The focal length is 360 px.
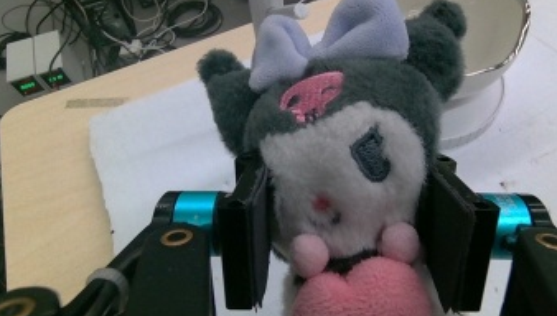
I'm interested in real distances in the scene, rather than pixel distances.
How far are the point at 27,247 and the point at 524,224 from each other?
1.189 ft

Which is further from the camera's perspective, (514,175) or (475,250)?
(514,175)

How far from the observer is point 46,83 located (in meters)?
1.200

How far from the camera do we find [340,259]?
0.274 ft

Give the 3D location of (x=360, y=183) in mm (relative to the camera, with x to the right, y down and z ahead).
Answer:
(18, 6, 79)

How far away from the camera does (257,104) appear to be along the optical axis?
93mm

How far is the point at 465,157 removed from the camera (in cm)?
29.9

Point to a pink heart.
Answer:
(363, 310)

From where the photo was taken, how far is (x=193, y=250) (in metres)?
0.066

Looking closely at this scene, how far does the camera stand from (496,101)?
31.3 cm

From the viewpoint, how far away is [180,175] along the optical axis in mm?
318

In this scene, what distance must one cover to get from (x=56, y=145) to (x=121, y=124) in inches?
2.91

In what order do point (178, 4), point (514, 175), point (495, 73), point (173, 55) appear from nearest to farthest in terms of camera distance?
point (495, 73) < point (514, 175) < point (173, 55) < point (178, 4)

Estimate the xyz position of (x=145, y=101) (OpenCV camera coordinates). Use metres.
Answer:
(-0.132, -0.057, 0.371)

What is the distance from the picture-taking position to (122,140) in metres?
0.346

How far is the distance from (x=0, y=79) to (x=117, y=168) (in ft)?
4.811

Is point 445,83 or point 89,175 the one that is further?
point 89,175

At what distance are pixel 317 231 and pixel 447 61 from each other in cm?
5.4
